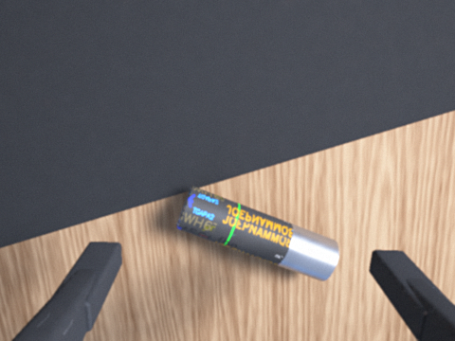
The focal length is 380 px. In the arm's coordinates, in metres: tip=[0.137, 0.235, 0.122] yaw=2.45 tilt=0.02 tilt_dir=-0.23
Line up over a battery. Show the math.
Battery: at (258, 234)
Spot straight below the gripper: (239, 193)
Offset right in the image ~ 0.007 m
Offset up in the image ~ -0.010 m
Image right, in the arm's axes = (cos(yaw), sin(yaw)) = (cos(2.45), sin(2.45)) = (-0.770, 0.638)
Image up, in the arm's axes = (-sin(yaw), cos(yaw)) = (-0.638, -0.770)
Move = offset right * image right + offset up * image up = 0.007 * (-0.770, 0.638) + (-0.010) * (-0.638, -0.770) = (0.001, 0.012) m
Goal = tip + move = (0.137, 0.235) + (0.001, 0.012) = (0.138, 0.247) m
Length of the move = sqrt(0.001**2 + 0.012**2) = 0.012 m
Lined up already (within 0.02 m)? 0.012 < 0.02, so yes
